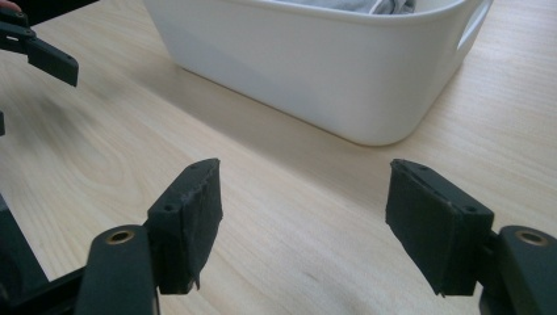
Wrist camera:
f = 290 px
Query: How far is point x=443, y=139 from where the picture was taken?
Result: About 7.8 inches from the camera.
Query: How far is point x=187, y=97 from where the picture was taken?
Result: About 10.5 inches from the camera.
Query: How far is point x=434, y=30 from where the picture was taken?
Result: About 5.2 inches from the camera.
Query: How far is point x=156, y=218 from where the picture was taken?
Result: About 2.6 inches from the camera.
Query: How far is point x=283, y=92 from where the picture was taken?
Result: About 8.3 inches from the camera.
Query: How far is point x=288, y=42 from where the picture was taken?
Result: About 6.7 inches from the camera.
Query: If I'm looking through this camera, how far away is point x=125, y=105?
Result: 10.6 inches.
